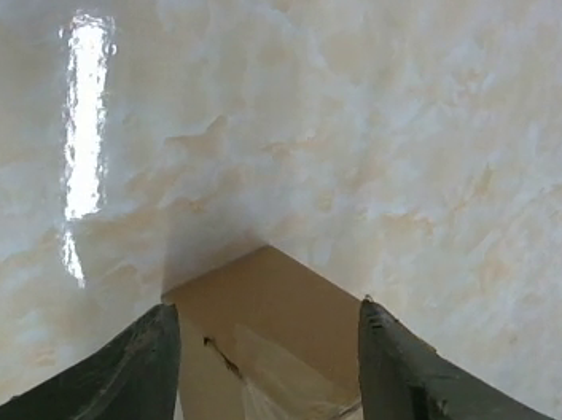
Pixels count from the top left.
Please report how much more distance separates the camera from the spot at pixel (392,120) than from the spot at pixel (169,53). I need it in inches.
Roughly 4 inches.

Between the spot at pixel (228,72) and the spot at pixel (48,166), which is further from where the shot was taken?
The spot at pixel (228,72).

For this image, determine the depth of the spot at pixel (354,314). I need it in inches.
Roughly 10 inches.

Is the distance from the camera to the spot at pixel (460,384) smaller than the distance from the camera to the spot at pixel (408,23)? True or false?
True.

